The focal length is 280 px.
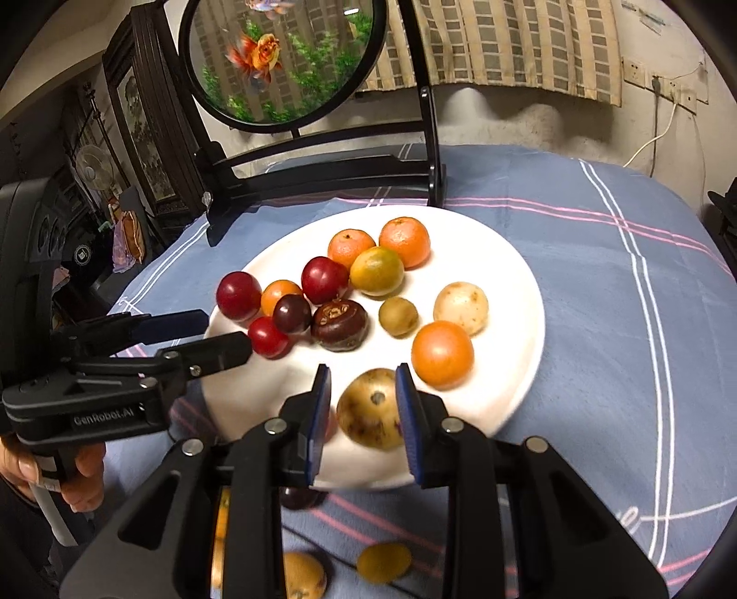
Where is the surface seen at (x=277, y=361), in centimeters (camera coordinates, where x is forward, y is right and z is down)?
(21.0, -6.9, 4.7)

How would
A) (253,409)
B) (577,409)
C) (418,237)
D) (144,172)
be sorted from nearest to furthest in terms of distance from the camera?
1. (577,409)
2. (253,409)
3. (418,237)
4. (144,172)

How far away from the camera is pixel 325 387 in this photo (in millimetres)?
105

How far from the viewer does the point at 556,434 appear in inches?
4.96

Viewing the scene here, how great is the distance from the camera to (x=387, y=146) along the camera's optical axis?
0.485 meters

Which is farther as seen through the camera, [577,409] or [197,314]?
[197,314]

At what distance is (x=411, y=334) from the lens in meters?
0.201

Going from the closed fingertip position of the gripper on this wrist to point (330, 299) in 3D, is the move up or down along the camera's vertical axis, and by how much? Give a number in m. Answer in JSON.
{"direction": "up", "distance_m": 0.038}

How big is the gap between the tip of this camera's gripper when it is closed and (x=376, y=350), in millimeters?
71

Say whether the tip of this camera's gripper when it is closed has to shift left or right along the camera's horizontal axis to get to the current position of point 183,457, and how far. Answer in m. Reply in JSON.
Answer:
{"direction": "left", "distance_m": 0.050}

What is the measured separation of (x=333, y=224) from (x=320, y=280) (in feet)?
0.310

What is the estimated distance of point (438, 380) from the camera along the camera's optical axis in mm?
148

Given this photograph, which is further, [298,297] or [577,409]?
[298,297]

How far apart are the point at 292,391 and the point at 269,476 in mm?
138

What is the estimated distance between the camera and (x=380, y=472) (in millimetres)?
120

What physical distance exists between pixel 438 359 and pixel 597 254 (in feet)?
0.652

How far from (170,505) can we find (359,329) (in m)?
0.160

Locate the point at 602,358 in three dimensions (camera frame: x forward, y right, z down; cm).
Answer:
(14.3, 16.6, 4.0)

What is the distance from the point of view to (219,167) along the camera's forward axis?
37.6 cm

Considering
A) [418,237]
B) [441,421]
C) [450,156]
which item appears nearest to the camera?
[441,421]

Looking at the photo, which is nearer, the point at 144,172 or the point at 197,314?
the point at 197,314

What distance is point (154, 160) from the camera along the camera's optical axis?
111.4 centimetres

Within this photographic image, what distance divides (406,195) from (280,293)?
0.233 metres

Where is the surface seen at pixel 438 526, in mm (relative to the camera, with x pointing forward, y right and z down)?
(113, 40, 121)

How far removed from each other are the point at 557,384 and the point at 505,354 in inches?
1.74

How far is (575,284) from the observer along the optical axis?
7.39 inches

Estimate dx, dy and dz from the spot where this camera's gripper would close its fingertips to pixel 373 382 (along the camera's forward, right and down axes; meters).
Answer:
(0.016, 0.004, 0.006)
